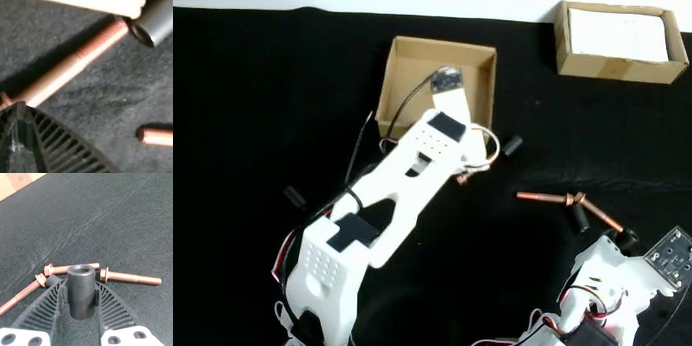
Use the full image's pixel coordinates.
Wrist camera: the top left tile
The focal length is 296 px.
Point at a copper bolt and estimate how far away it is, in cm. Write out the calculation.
Pixel: (67, 66)
Edges: (13, 103), (128, 29)
Apparent span = √((128 − 13)² + (103 − 29)²) = 137 px
Actual span ≈ 6.0 cm
Depth = focal length × actual span ÷ apparent span = 296 × 6.0 ÷ 137 = 13.0 cm
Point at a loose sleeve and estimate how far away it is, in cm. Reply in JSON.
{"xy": [170, 7], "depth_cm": 13.0}
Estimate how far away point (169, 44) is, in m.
0.14
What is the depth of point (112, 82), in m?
0.14
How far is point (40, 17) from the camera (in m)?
0.12
